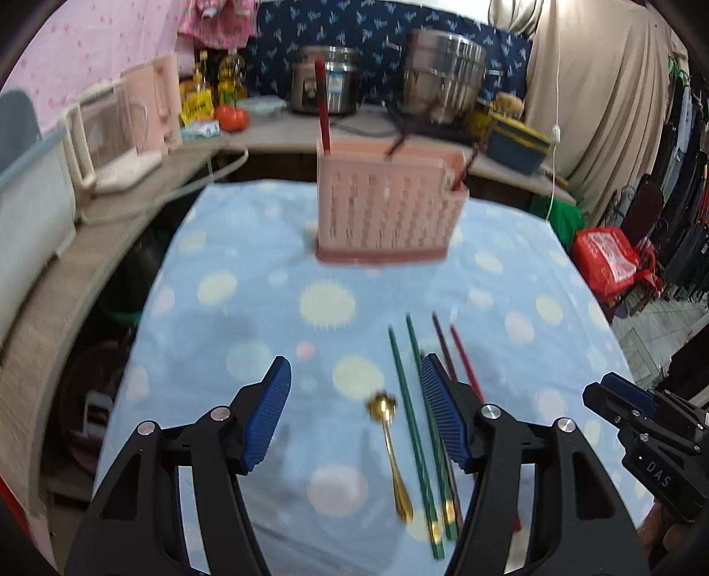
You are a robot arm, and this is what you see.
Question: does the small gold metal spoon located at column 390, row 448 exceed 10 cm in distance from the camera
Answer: yes

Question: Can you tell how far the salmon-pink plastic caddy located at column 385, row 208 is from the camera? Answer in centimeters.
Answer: About 29.9 cm.

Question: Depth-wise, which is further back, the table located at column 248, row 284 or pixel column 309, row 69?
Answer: My answer is pixel column 309, row 69.

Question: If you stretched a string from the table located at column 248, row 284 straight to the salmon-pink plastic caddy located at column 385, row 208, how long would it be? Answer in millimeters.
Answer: They're about 185 mm apart.

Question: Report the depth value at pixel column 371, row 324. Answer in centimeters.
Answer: Roughly 29.0 cm.

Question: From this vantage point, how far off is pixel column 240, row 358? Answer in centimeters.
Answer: About 24.6 cm from the camera.

